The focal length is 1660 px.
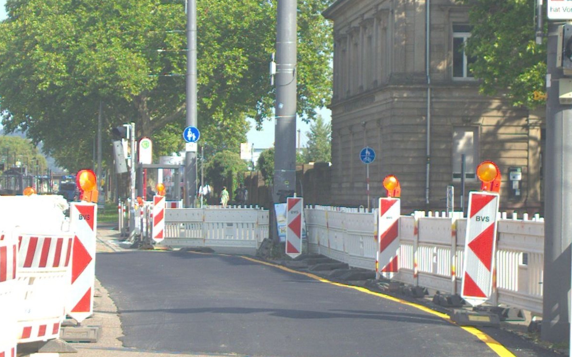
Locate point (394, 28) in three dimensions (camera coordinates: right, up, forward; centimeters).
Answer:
(438, 601, 6710)

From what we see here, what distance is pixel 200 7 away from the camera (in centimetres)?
7529

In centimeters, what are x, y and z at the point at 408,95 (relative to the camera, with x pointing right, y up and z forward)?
(462, 311, 6308)

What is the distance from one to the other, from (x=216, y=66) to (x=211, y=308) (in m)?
59.1

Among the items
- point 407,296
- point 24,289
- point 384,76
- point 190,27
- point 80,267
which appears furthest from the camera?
point 190,27

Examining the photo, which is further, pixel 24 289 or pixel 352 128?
pixel 352 128

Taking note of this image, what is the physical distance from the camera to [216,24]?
7643cm

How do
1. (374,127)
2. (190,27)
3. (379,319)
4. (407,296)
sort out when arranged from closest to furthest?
(379,319), (407,296), (374,127), (190,27)

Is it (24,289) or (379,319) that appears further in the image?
(379,319)

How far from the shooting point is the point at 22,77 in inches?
3099

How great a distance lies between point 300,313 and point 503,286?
7.19 ft

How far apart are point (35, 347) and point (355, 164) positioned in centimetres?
6284

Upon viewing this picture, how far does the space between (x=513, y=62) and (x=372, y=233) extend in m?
27.7

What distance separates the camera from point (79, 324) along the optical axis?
15.5 m

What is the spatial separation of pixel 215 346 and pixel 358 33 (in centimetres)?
6130

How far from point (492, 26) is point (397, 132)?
382 inches

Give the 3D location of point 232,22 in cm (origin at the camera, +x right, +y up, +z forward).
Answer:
(-258, 741, 7953)

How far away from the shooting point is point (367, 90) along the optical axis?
234ft

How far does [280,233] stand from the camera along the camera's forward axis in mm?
34476

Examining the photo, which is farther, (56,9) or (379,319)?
(56,9)

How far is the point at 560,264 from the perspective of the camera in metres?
16.0

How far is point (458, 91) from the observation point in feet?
207

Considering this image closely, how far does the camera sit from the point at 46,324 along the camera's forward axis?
1351 centimetres
